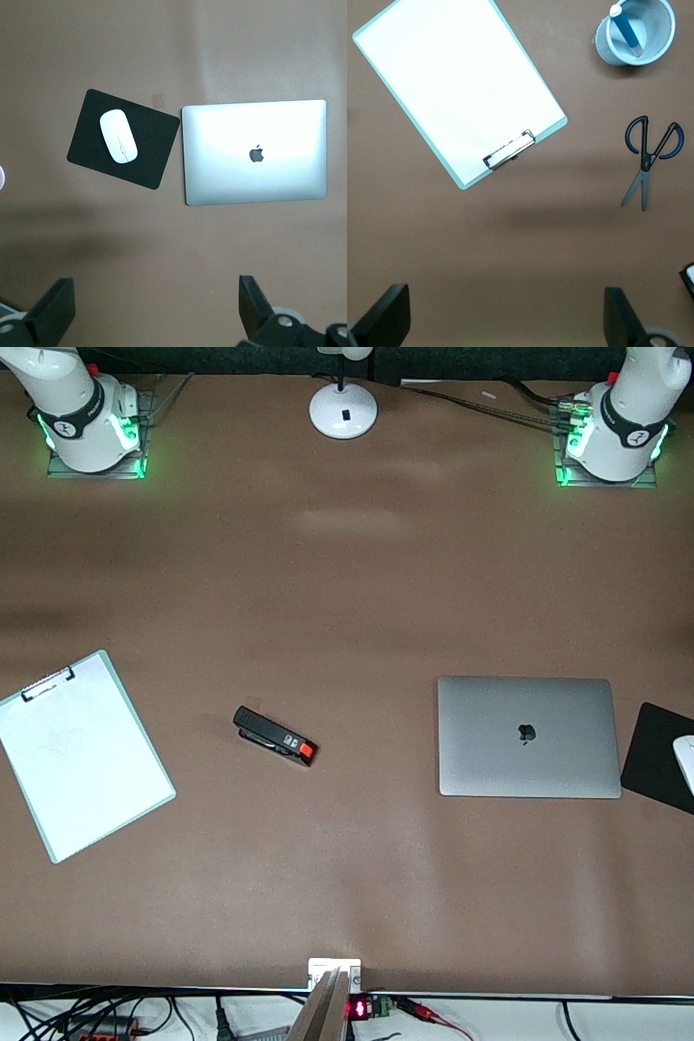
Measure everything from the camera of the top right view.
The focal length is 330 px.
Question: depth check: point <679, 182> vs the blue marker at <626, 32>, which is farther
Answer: point <679, 182>

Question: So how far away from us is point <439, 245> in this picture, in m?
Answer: approx. 0.616 m

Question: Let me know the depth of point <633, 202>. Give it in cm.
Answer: approx. 57.4 cm

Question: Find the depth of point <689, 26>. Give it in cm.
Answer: approx. 50.7 cm

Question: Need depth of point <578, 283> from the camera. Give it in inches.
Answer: approx. 24.2 in

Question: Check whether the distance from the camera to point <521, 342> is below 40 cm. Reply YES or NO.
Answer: NO

